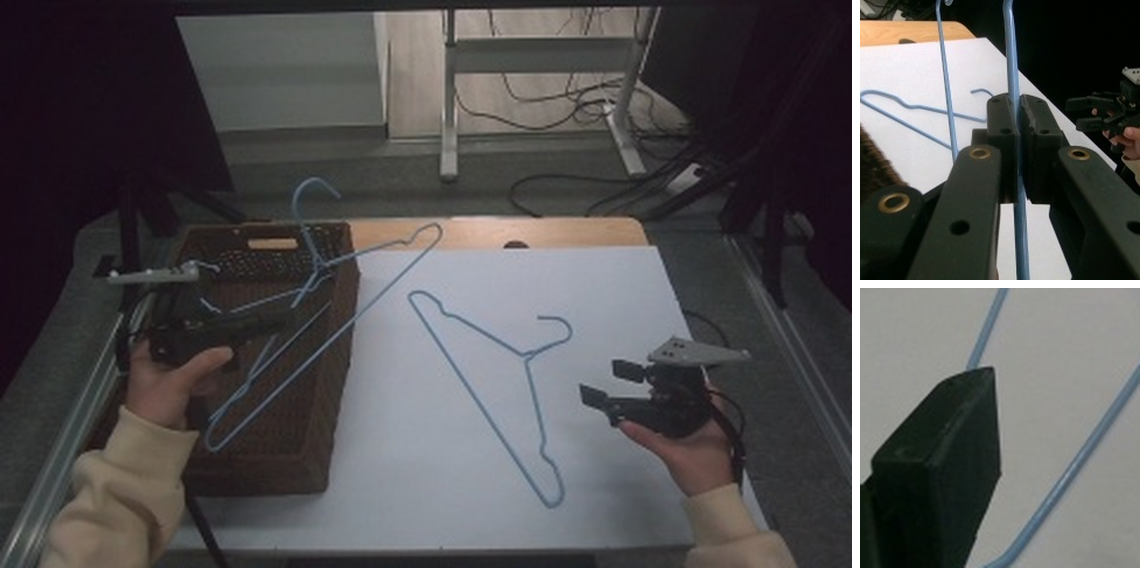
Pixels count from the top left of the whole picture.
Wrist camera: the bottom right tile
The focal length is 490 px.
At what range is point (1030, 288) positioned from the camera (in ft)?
0.947

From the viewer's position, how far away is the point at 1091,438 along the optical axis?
0.220 m

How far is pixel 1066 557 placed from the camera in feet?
0.643

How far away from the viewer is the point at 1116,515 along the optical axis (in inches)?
7.77

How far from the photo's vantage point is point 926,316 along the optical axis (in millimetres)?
306

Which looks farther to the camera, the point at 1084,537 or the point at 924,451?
the point at 1084,537

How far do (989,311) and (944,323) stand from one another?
0.093 feet

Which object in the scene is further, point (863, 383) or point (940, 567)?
point (863, 383)

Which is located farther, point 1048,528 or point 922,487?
point 1048,528

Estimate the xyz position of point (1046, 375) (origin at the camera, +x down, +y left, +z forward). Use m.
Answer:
(-0.027, -0.024, 0.249)

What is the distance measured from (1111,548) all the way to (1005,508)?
0.163ft

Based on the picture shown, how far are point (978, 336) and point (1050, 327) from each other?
0.042 metres

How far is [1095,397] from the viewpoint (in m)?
0.231

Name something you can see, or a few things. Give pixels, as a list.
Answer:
- flat hanger [1125, 336]

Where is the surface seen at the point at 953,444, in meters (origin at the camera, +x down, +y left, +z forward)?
(0.002, 0.007, 0.080)

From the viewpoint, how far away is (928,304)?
1.018ft

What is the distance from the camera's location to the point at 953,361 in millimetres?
276

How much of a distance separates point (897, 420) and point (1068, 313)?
0.106m
